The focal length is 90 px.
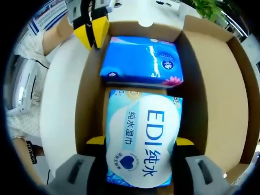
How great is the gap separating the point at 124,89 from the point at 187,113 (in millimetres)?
122

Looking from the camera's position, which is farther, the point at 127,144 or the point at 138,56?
the point at 138,56

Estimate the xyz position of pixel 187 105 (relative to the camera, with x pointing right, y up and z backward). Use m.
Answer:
(0.081, -0.010, -0.123)

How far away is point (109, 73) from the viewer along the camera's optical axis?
4.63 inches

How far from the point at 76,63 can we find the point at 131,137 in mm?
249

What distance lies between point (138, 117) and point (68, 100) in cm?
19.2

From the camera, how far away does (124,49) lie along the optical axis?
0.126m

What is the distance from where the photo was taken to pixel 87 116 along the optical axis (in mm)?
94

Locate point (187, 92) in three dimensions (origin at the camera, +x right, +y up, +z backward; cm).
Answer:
(8.2, 1.2, -12.4)

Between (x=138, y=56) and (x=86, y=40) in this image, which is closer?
(x=86, y=40)

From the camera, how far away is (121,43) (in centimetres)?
12.8

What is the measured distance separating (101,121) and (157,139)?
10.9 cm

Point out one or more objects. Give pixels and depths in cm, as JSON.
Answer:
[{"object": "blue tissue pack", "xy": [140, 57], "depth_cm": 12.3}]

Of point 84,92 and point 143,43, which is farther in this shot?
point 143,43

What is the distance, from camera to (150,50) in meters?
0.127

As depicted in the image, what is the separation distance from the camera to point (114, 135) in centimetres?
7.8

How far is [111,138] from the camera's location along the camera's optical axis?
0.252 feet

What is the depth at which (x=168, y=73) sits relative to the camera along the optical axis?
0.398 feet
